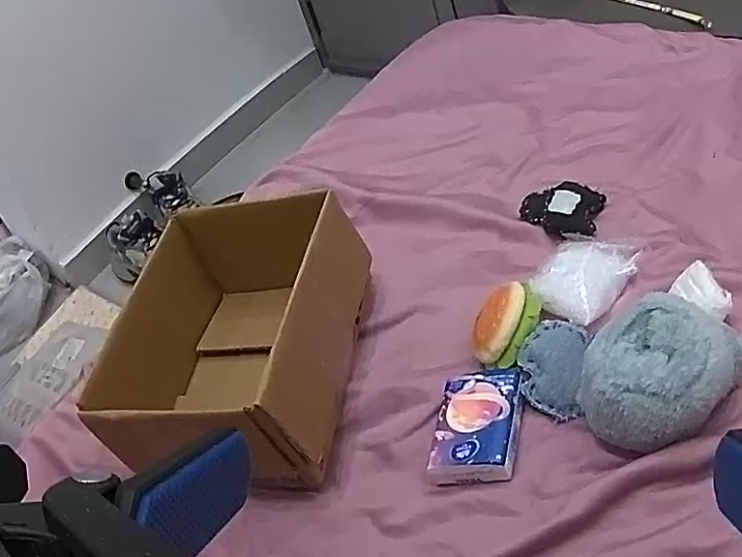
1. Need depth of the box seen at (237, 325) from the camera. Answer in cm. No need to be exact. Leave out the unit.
58
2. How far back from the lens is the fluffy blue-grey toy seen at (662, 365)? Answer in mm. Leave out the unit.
383
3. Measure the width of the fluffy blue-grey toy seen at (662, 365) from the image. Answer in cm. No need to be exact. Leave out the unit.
8
